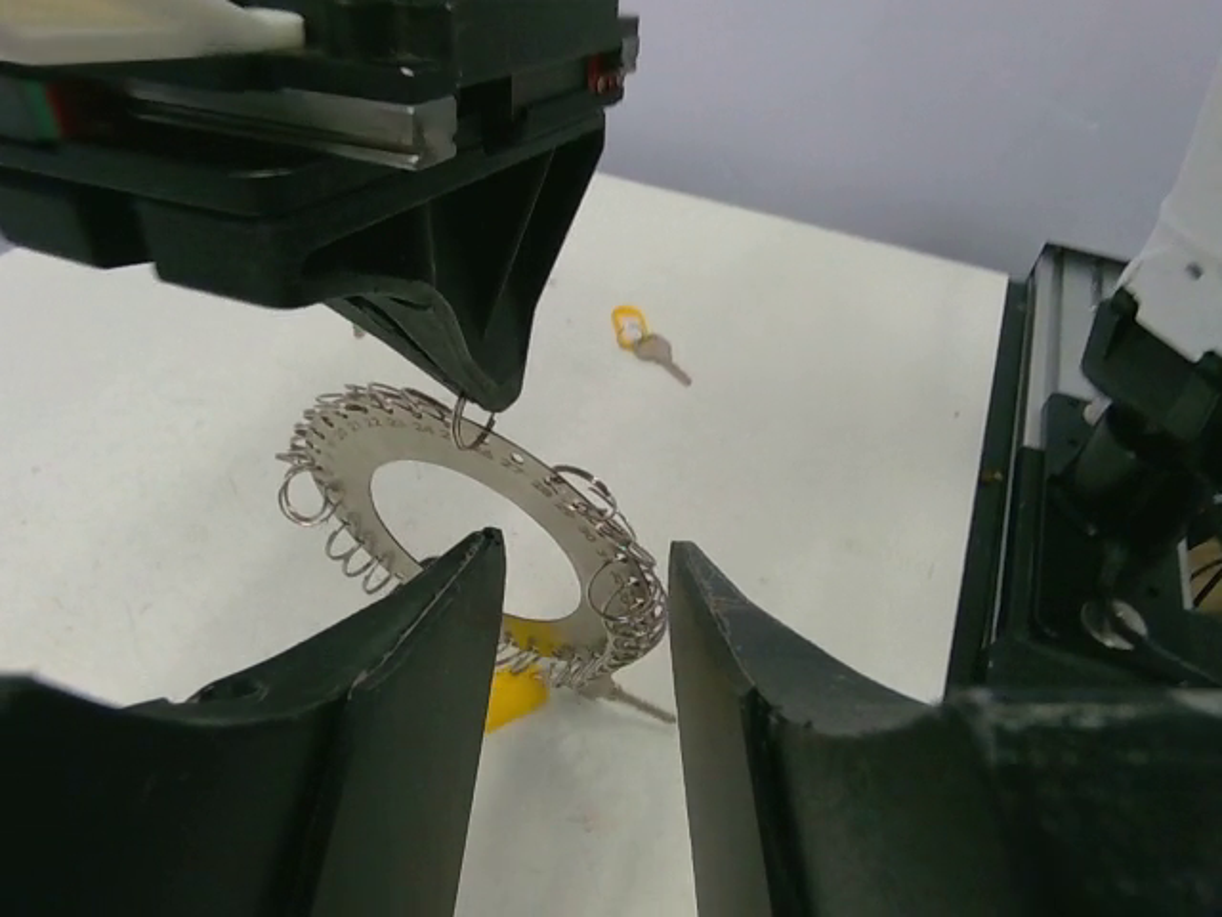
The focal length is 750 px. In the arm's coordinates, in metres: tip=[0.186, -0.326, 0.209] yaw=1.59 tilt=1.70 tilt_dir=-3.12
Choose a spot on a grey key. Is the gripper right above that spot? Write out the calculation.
Grey key: pixel (652, 348)
Going straight down, the gripper lands at: (571, 881)
Error right in the image ~ 0.038 m
Error up in the image ~ 0.329 m
Image right, in the arm's axes = (cos(yaw), sin(yaw)) = (cos(1.59), sin(1.59)) = (-0.019, 1.000)
Image up, in the arm's axes = (-sin(yaw), cos(yaw)) = (-1.000, -0.019)
Move = error right * image right + error up * image up = 0.038 * (-0.019, 1.000) + 0.329 * (-1.000, -0.019) = (-0.330, 0.032) m
Target = tip + move = (0.186, -0.326) + (-0.330, 0.032) = (-0.144, -0.294) m
Length of the move = sqrt((-0.330)**2 + 0.032**2) = 0.332 m
Lined up (within 0.02 m)? 0.332 >= 0.02, so no
